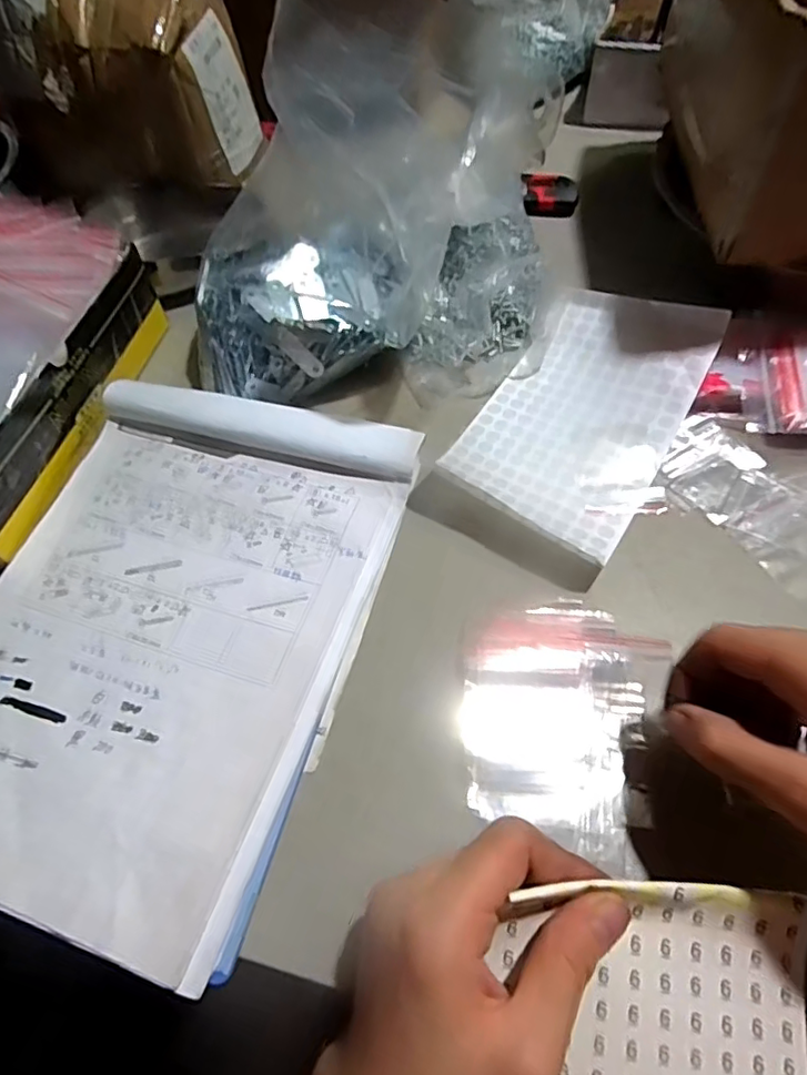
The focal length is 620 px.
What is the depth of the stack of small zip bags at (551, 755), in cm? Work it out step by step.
Opposite edges: (577, 599), (579, 856)
Physical span ≈ 13.0 cm
Span in the image = √((579 - 577)² + (856 - 599)²) = 257 px
Distance from the camera = focal length · physical span / span in the image = 620 · 13.0 / 257 = 31.4 cm
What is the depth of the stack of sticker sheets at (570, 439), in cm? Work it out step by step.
Opposite edges: (655, 300), (504, 556)
Physical span ≈ 19.9 cm
Span in the image = √((655 - 504)² + (556 - 300)²) = 297 px
Distance from the camera = focal length · physical span / span in the image = 620 · 19.9 / 297 = 41.5 cm
